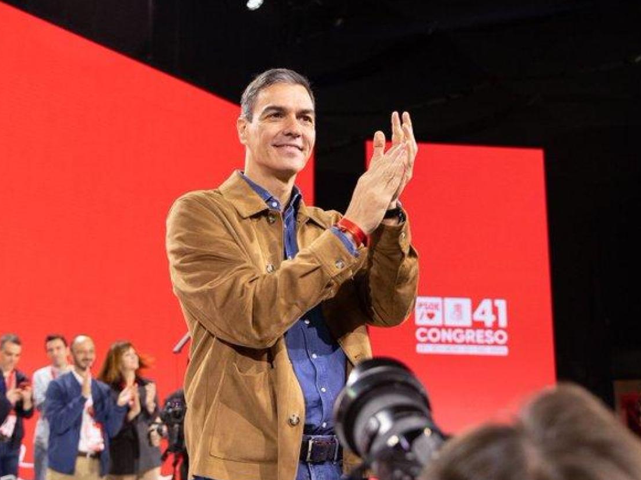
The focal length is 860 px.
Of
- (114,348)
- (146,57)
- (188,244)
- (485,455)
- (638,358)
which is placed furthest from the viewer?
(638,358)

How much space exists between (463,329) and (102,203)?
3796mm

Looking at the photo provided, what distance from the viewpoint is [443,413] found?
27.4 ft

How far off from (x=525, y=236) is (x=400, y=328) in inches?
65.0

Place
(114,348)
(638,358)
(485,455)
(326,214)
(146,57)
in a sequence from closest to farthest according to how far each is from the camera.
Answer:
(485,455)
(326,214)
(114,348)
(146,57)
(638,358)

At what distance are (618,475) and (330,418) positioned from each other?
1077 millimetres

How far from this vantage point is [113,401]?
18.7 ft

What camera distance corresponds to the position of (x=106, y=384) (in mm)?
5767

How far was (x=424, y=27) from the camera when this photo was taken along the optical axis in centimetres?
1019

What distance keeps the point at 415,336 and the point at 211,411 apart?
6963mm

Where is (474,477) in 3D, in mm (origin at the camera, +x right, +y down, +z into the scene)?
(85, 132, 478)

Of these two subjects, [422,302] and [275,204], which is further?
[422,302]

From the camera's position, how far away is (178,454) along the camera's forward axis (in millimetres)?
5838

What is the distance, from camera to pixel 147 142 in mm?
6971

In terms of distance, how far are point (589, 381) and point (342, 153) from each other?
4.97 metres

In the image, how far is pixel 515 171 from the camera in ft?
29.2

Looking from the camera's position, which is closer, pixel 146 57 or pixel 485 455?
pixel 485 455

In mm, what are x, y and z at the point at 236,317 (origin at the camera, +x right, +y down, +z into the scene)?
(-138, 127, 1400)

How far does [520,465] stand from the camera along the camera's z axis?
473mm

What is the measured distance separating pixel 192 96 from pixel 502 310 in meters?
3.71

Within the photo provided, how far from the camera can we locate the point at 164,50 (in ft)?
27.2

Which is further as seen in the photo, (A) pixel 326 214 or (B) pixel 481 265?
(B) pixel 481 265

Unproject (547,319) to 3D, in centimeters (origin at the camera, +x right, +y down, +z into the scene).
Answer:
(227, 80, 869)
